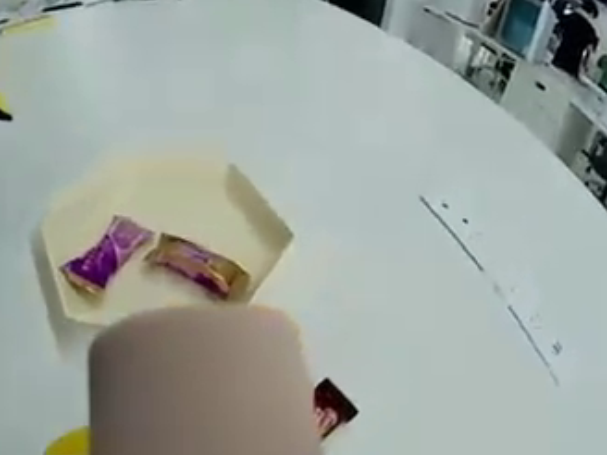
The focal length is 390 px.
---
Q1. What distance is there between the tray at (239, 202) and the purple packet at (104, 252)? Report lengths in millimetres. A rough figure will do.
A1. Approx. 143mm

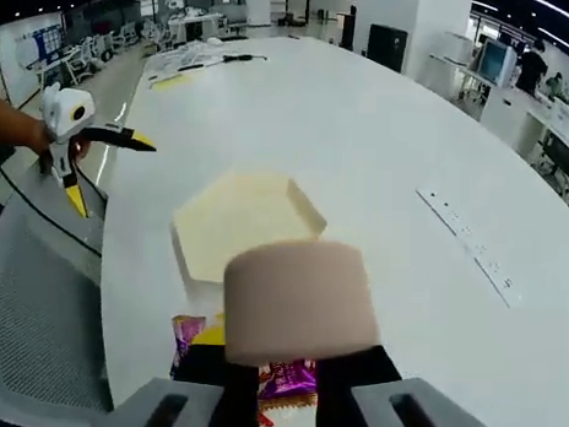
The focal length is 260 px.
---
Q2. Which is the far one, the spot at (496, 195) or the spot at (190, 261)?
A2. The spot at (496, 195)

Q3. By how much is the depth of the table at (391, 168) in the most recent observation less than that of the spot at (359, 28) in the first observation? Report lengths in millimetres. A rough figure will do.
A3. 601mm

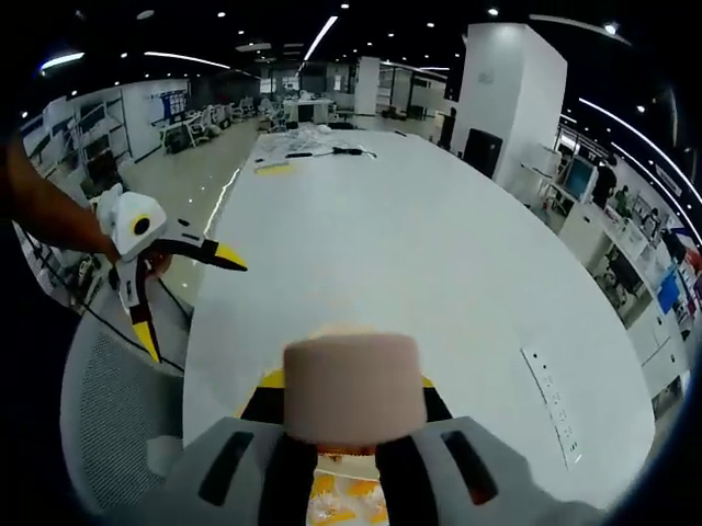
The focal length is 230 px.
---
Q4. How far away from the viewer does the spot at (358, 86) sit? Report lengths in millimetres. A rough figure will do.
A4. Approx. 4785mm

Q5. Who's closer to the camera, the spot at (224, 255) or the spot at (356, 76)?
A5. The spot at (224, 255)

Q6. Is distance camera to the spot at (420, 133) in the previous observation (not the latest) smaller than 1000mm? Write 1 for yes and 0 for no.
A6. 1

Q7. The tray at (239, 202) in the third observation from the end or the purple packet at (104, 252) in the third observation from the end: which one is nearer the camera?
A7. The purple packet

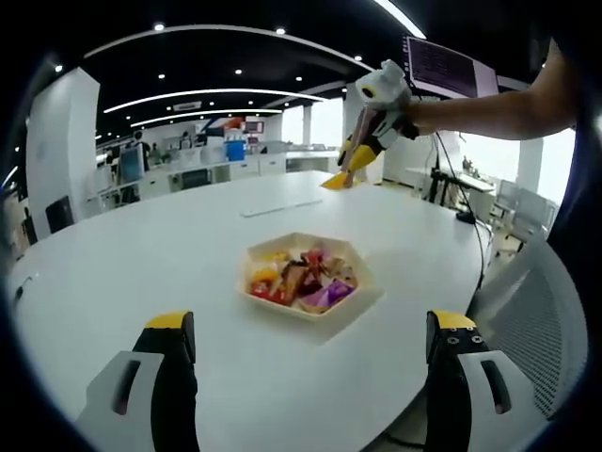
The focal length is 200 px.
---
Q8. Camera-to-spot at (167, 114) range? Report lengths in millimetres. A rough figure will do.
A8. Approx. 4552mm

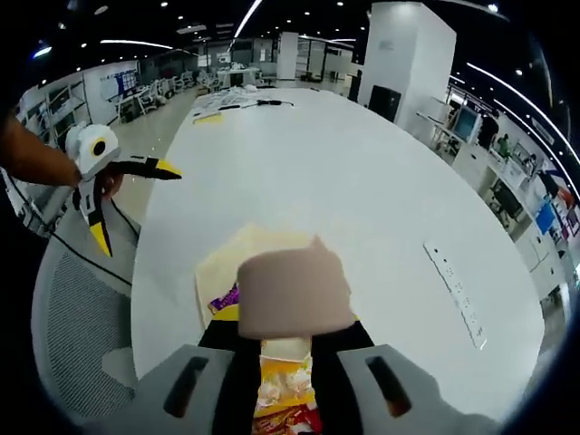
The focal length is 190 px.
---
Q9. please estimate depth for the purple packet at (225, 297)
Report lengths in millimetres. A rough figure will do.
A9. Approx. 234mm

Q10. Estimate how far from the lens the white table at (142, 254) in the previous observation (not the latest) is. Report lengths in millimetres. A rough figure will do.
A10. Approx. 351mm

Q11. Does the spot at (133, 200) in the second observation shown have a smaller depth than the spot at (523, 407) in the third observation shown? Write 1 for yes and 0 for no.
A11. 0

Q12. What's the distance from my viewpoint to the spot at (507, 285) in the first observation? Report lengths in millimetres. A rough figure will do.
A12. Approx. 428mm

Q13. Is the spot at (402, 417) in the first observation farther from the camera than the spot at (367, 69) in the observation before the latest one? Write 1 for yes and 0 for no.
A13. 0

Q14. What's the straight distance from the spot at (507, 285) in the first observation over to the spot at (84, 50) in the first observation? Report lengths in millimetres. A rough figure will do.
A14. Approx. 804mm

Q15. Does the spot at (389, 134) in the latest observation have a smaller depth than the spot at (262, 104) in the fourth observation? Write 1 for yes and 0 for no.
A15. 1

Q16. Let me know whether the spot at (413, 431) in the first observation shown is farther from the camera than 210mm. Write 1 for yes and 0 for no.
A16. 1

